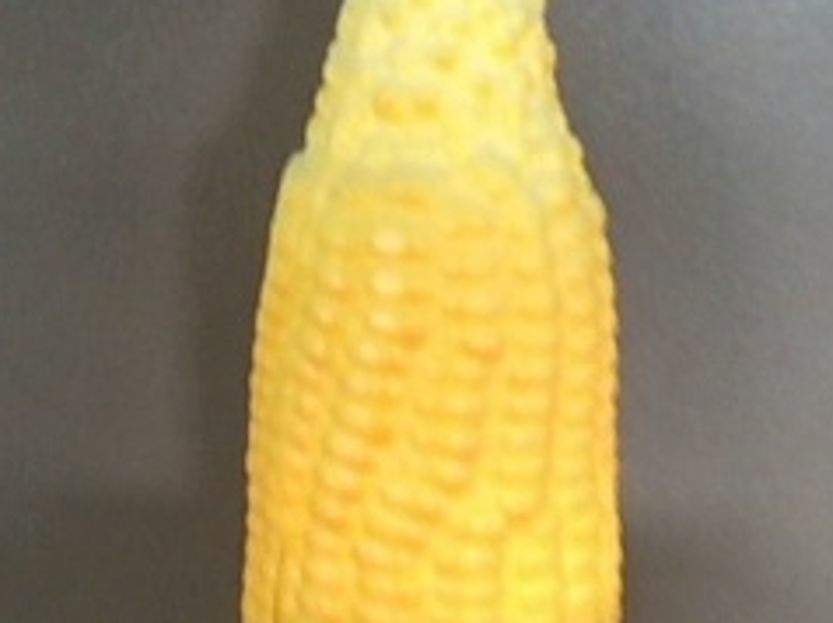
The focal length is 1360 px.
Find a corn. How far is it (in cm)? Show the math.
Location: (439, 614)
Opposite edges: (247, 537), (622, 545)
Span in the image = sqrt((622 - 247)^2 + (545 - 537)^2) = 375 px
Physical span: about 4.4 cm
Depth = focal length * physical span / span in the image = 1360 * 4.4 / 375 = 16.0 cm
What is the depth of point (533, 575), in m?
0.15
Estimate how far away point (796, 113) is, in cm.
17.2
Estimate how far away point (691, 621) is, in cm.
20.0
